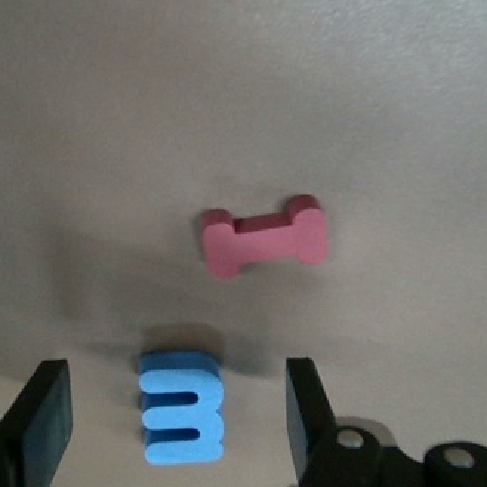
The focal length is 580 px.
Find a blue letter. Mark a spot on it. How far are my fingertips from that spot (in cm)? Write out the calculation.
Where the fingertips would meet: pixel (177, 382), depth ≈ 16.4 cm
Blue letter: pixel (182, 406), depth ≈ 16.6 cm
Ahead = object depth − fingertip depth = 16.6 − 16.4 = 0.2 cm
Right of the fingertips ≈ 0.1 cm
Down from the fingertips ≈ 0.8 cm
Straight-line distance = √(ahead² + right² + down²) = √(0.2² + 0.1² + 0.8²) = 0.8 cm
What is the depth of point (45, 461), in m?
0.133
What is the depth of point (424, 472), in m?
0.107
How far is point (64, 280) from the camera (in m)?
0.156
